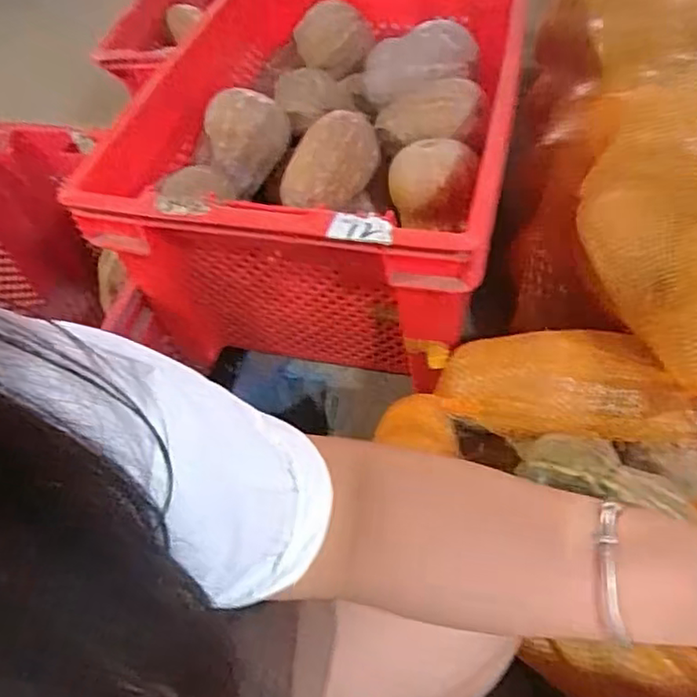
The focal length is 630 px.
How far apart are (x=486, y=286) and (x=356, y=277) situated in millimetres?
235

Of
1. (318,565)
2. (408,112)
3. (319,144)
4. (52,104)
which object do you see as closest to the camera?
(318,565)

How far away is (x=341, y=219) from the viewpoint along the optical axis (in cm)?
57.1

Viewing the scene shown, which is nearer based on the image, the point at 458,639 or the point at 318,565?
the point at 318,565

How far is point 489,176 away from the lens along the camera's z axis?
530mm

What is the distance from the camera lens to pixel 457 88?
2.401 feet

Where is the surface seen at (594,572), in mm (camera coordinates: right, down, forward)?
(116, 105, 297)

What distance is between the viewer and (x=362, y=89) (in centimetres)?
91.0

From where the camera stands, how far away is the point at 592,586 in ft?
0.973

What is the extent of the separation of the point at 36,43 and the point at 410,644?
4.305ft

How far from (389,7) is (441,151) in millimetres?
496

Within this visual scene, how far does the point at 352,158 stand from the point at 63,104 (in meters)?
0.814

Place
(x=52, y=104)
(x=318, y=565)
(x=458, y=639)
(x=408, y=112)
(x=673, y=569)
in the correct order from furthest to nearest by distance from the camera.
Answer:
(x=52, y=104) → (x=408, y=112) → (x=458, y=639) → (x=318, y=565) → (x=673, y=569)

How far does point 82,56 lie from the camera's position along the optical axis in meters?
1.224

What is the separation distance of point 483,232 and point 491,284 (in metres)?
0.311

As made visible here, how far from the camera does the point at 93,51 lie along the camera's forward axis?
1215mm

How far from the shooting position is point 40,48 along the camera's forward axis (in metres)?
1.236

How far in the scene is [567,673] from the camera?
0.533 metres

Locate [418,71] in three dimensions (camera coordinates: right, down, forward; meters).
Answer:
(0.092, -0.363, 0.802)

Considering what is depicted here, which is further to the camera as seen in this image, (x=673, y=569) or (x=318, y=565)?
(x=318, y=565)

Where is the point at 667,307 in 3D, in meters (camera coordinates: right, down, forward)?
(0.311, -0.040, 0.596)

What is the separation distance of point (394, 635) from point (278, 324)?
48.6cm

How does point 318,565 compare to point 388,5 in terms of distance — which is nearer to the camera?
point 318,565
